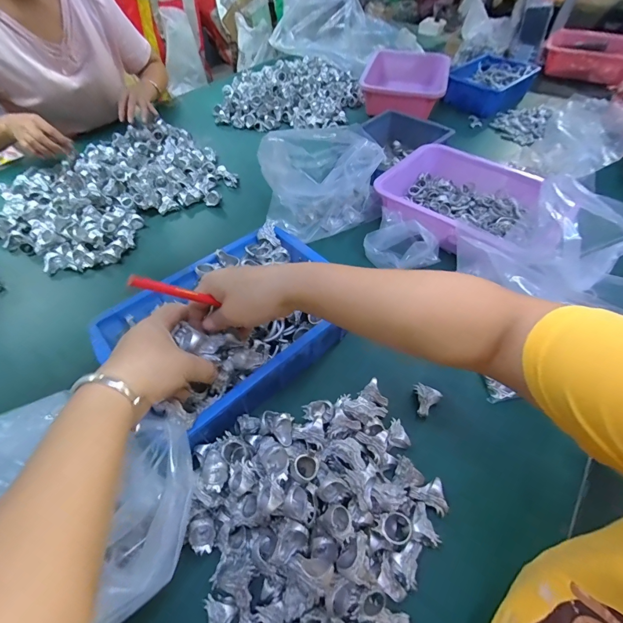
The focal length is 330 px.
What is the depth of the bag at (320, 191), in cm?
62.1
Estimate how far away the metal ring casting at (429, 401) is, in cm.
42.2
